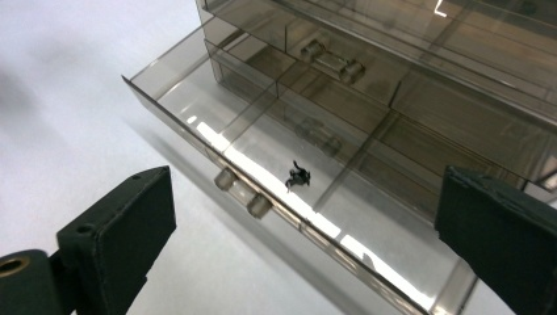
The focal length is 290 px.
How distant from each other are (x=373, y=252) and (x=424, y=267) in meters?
0.032

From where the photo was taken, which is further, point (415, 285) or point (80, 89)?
point (80, 89)

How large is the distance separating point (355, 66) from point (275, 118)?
0.104 metres

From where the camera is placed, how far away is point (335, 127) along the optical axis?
191mm

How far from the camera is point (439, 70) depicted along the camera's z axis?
0.122m

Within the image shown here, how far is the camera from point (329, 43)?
5.91 inches

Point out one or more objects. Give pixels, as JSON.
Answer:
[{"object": "clear two-post handle", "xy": [242, 192]}]

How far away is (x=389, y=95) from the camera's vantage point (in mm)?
147

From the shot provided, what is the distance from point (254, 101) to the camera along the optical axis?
9.41 inches

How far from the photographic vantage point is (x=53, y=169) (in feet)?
0.732

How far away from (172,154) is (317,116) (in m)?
0.118

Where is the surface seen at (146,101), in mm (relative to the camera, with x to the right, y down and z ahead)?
(-85, -36, 184)

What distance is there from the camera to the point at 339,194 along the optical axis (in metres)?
0.205

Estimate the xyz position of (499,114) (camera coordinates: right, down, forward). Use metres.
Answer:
(0.091, -0.017, 0.117)

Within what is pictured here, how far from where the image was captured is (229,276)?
17.7cm

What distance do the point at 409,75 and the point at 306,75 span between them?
2.49 inches

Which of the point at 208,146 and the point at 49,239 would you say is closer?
the point at 208,146

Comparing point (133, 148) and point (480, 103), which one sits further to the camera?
point (133, 148)
